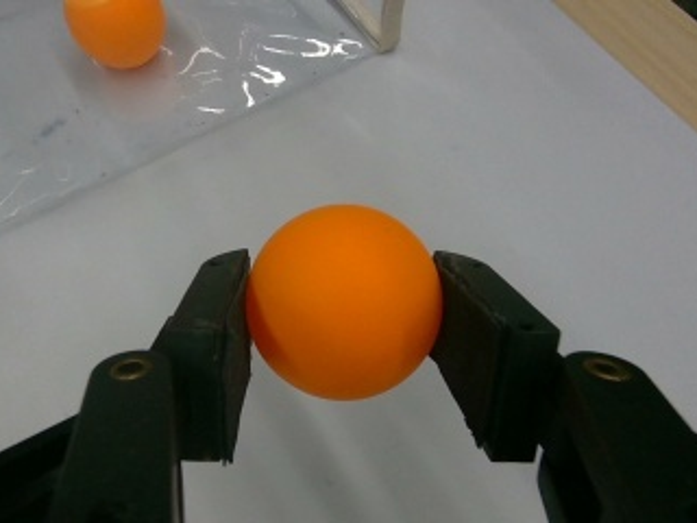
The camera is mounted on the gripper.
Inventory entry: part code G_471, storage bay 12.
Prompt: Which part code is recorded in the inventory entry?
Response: G_471

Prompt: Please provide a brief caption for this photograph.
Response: Robotic gripper holding an orange ball

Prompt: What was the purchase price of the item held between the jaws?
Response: The photo cannot show its price.

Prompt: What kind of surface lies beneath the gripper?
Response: A plain, pale grey-white surface

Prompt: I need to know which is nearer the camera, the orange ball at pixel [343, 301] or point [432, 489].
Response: The orange ball at pixel [343, 301].

